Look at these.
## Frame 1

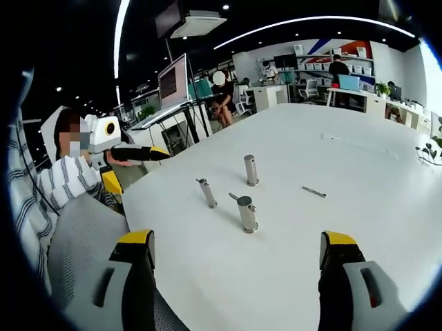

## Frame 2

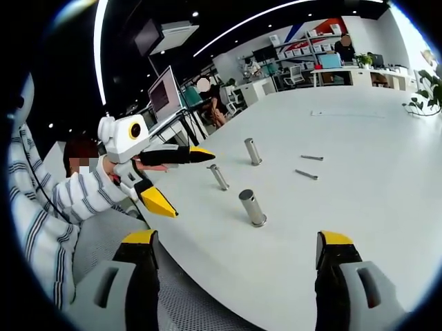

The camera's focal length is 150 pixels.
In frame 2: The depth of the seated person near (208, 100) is 1847 millimetres.
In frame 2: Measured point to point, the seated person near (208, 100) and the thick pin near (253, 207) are 1964 millimetres apart.
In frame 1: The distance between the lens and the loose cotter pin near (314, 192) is 243 millimetres.
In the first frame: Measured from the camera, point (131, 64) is 2785 millimetres away.
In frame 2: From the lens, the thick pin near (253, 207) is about 188 millimetres away.
